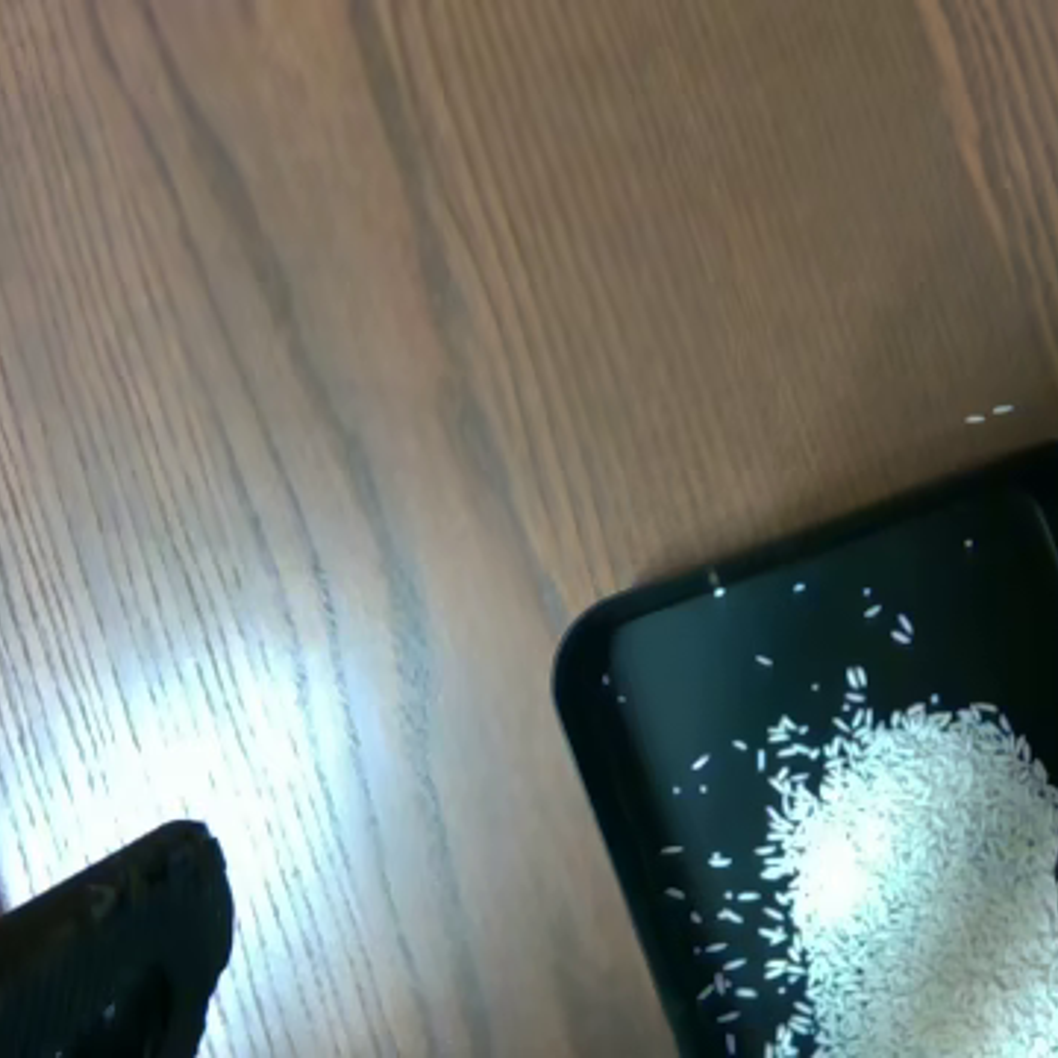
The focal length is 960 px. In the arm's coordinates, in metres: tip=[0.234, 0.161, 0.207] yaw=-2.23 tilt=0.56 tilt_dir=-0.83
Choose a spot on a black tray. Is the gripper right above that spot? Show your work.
Black tray: at (1015, 559)
Where the gripper would land: (562, 697)
Gap right in the image: about 0.151 m
Gap up in the image: about 0.046 m
Image right, in the arm's axes = (cos(yaw), sin(yaw)) = (cos(-2.23), sin(-2.23)) = (-0.612, -0.790)
Image up, in the arm's axes = (-sin(yaw), cos(yaw)) = (0.790, -0.612)
Move = gap right * image right + gap up * image up = 0.151 * (-0.612, -0.790) + 0.046 * (0.790, -0.612) = (-0.056, -0.147) m
Target = tip + move = (0.234, 0.161) + (-0.056, -0.147) = (0.178, 0.014) m
Distance to move = sqrt((-0.056)^2 + (-0.147)^2) = 0.157 m
Lined up (within 0.02 m)? 0.157 >= 0.02, so no
